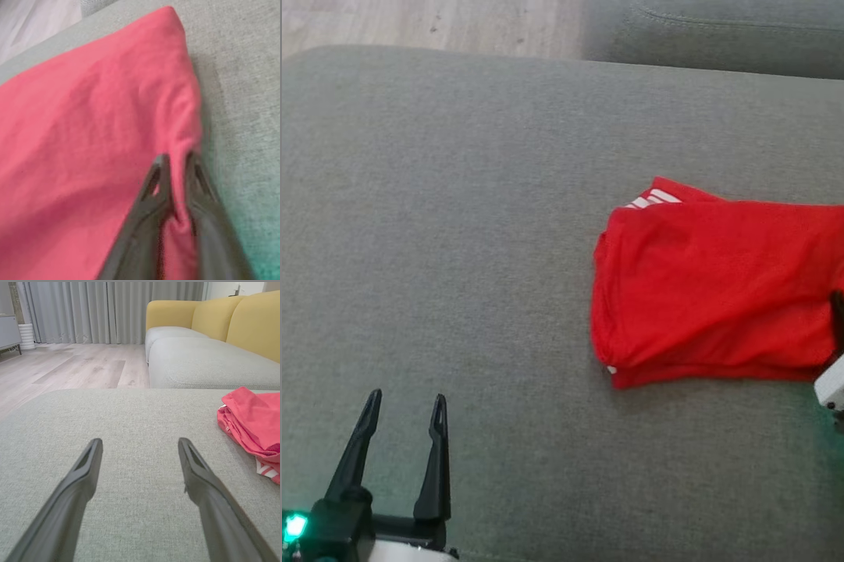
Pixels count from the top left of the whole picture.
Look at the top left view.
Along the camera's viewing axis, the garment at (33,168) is 11.1 centimeters out.
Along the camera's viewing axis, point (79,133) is 11.0 centimeters out.
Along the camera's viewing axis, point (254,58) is 12.1 centimeters out.
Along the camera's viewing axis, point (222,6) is 15.8 centimeters out.
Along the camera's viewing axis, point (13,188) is 11.0 centimeters out.
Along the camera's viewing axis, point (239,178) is 9.7 centimeters out.
